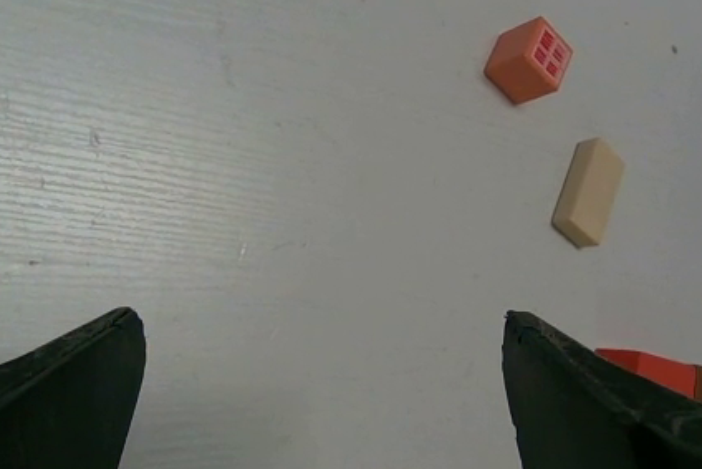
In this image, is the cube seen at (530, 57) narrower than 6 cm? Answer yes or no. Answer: yes
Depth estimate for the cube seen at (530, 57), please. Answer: 13.3 in
